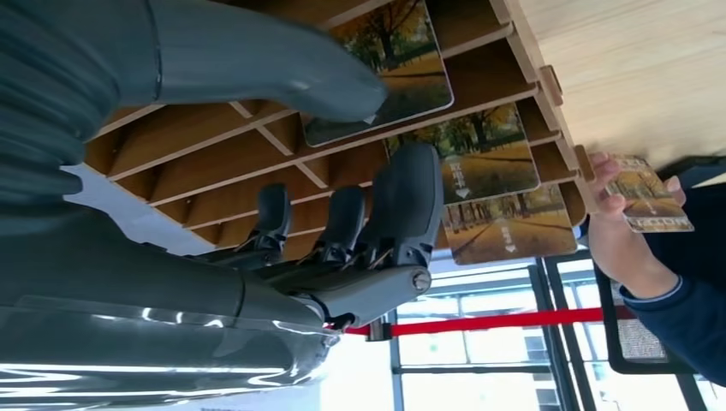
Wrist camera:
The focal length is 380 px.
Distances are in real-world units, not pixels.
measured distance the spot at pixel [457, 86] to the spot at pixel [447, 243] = 3.3 inches
